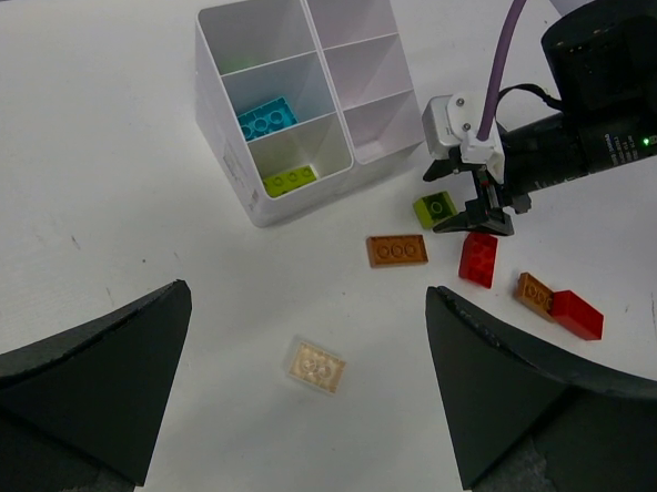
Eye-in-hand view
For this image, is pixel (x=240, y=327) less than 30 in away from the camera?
yes
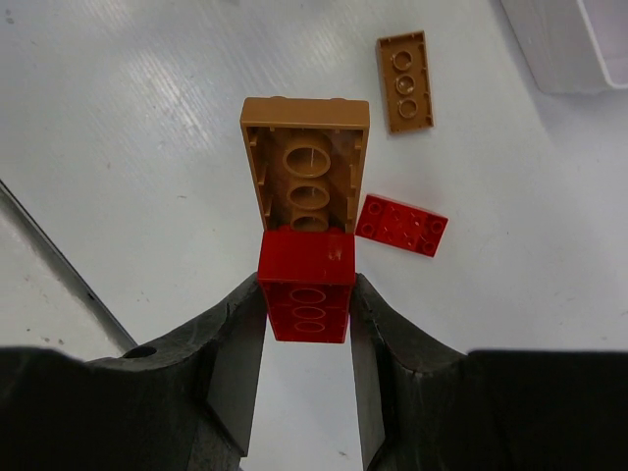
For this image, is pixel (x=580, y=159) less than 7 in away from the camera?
no
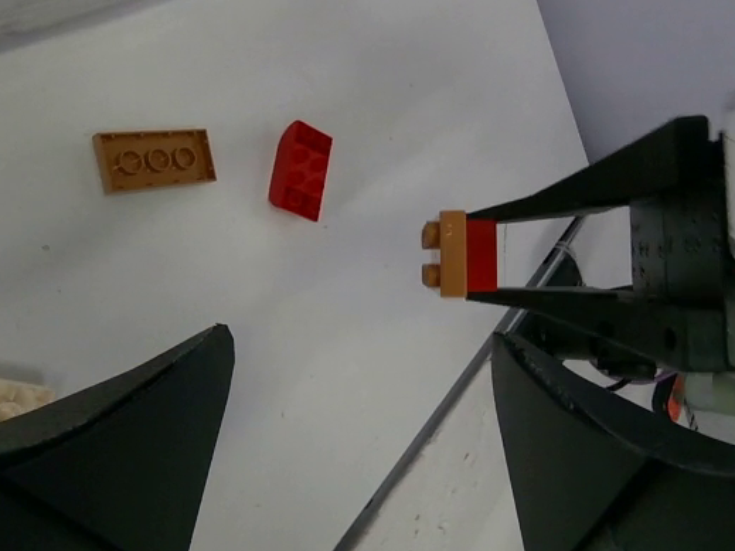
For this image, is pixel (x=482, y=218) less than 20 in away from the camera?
yes
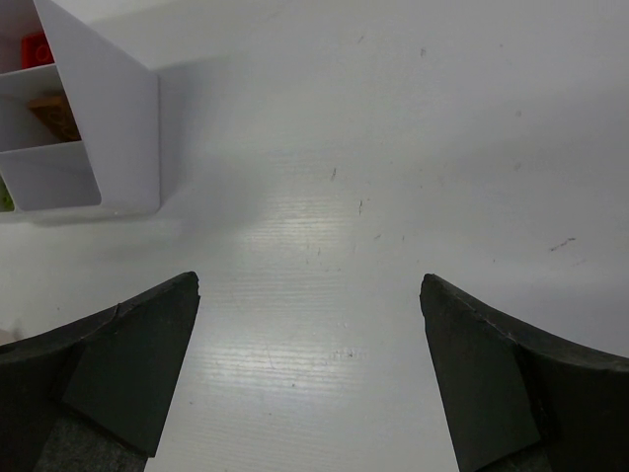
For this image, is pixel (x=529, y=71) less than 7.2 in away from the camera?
no
